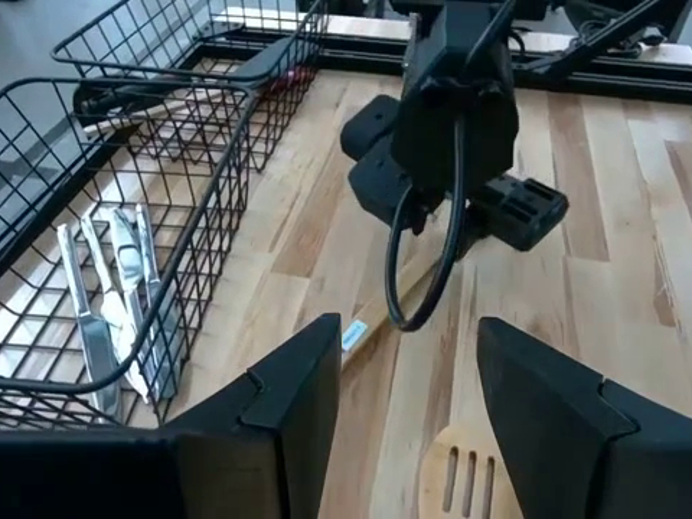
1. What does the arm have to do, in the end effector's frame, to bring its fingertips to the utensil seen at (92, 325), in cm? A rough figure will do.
Left by 23 centimetres, down by 12 centimetres, forward by 24 centimetres
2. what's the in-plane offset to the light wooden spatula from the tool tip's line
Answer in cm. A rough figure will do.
Right by 5 centimetres, down by 18 centimetres
